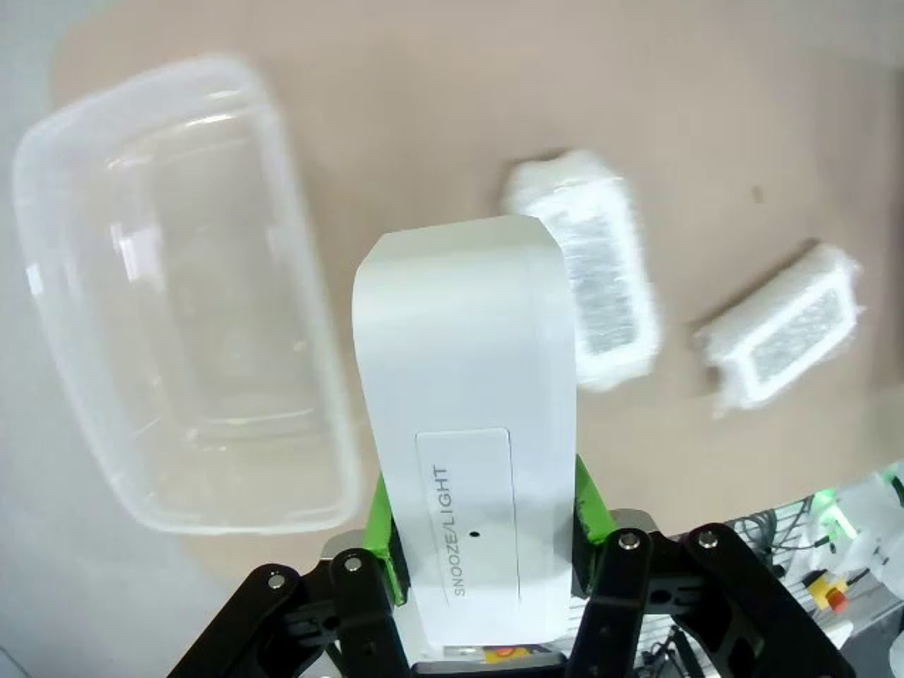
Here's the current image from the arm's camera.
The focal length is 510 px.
Which would be harder to squeeze onto a nearly full shelf, the tub @ 57,326 or the clock?
the tub

With the least rotation, the arm should get the tub @ 57,326 off the edge of the image. Should the camera yaw left or right?
right

If someone wrote a minus sign in front of their answer for the length of the tub @ 57,326 minus the length of the clock, did they err?
yes

